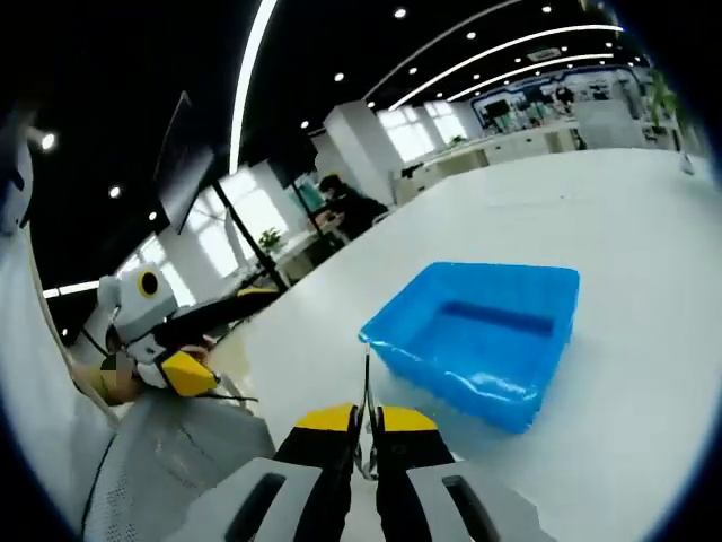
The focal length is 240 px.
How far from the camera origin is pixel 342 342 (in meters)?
0.327

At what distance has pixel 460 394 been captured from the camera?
0.450ft

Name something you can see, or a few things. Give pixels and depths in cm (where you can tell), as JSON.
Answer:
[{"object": "container", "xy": [485, 328], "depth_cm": 20.7}, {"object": "tweezers", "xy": [367, 385]}]

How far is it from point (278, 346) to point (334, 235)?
6.801 ft

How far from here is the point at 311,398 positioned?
25.6 cm

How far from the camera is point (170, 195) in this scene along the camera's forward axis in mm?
752

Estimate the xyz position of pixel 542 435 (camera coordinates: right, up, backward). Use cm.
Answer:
(11.5, -9.5, -10.0)

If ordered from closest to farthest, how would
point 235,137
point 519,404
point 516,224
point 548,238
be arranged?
point 519,404, point 548,238, point 516,224, point 235,137

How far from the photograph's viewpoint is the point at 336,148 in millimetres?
4129

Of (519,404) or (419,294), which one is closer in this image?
(519,404)

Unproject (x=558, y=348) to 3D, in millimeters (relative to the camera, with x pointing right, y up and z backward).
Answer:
(111, -34, -99)

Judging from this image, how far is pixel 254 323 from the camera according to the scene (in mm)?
658

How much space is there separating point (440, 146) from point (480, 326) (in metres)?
6.000

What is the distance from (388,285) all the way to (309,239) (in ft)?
5.949

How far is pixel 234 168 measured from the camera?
10.810 feet

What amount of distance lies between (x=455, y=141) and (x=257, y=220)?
179.48 inches

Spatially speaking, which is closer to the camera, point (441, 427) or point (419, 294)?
point (441, 427)

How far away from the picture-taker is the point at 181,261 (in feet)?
10.165
